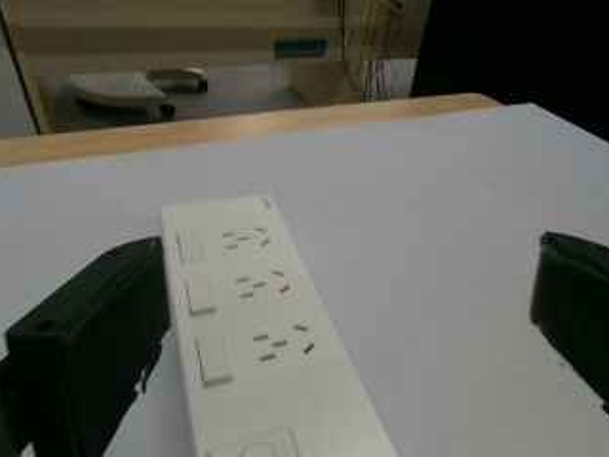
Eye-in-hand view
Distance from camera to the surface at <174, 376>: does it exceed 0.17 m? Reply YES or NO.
YES

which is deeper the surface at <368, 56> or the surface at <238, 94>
surface at <238, 94>

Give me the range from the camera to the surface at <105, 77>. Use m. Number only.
1.79

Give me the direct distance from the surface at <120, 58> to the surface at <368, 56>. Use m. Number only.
0.93

